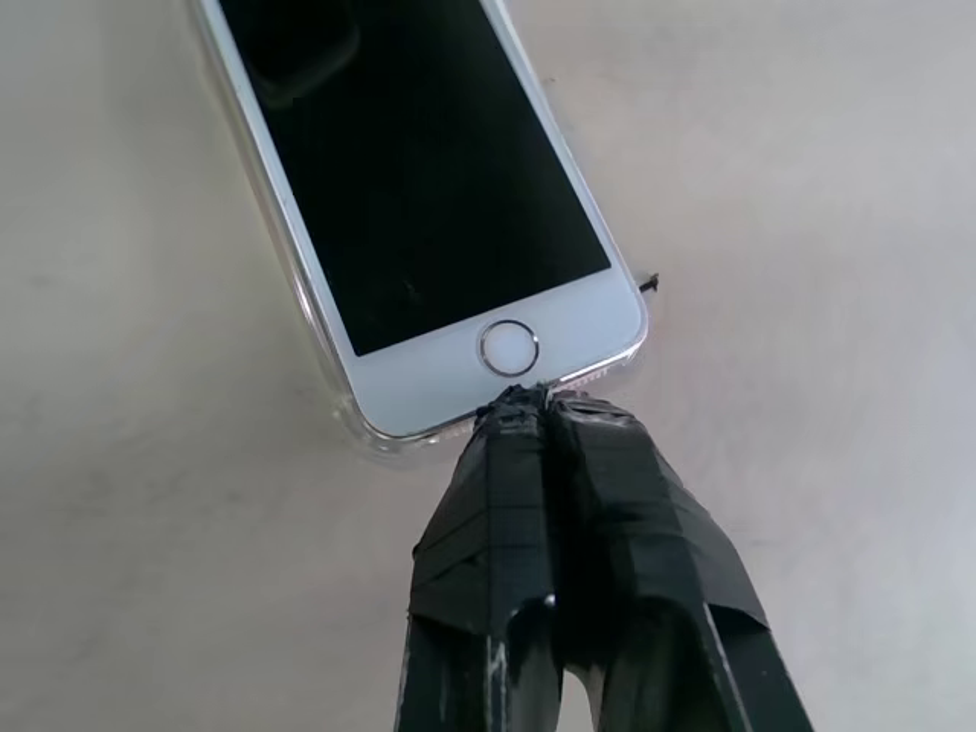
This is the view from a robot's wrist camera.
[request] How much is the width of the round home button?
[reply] 0.01 m
